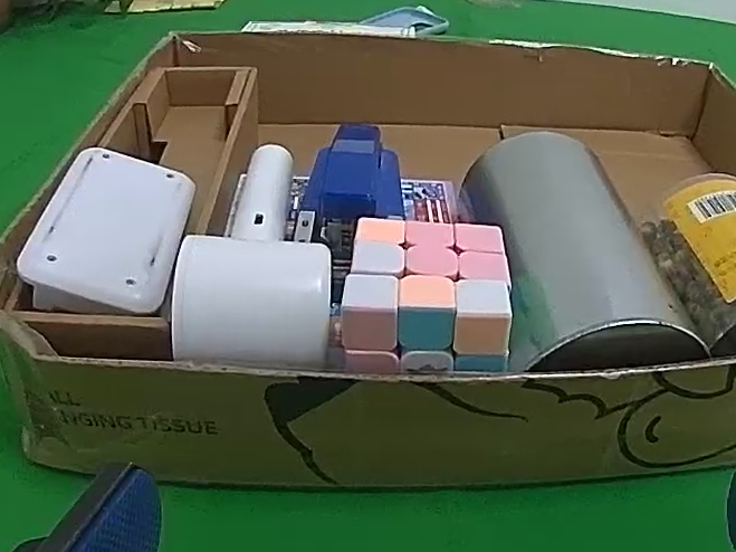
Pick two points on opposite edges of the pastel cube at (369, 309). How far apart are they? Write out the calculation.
Physical span ≈ 2.7 cm
Endpoints: (369, 351), (370, 274)
Span in pixels = sqrt((370 - 369)^2 + (351 - 274)^2) = 77 px
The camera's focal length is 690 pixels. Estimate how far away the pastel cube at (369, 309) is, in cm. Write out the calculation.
Distance from the camera = focal length * physical span / span in pixels = 690 * 2.7 / 77 = 24.2 cm
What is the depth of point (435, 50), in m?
0.537
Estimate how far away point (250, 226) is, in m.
0.298
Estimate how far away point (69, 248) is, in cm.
26.9
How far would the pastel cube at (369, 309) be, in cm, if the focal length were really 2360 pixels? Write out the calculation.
Distance from the camera = focal length * physical span / span in pixels = 2360 * 2.7 / 77 = 82.8 cm
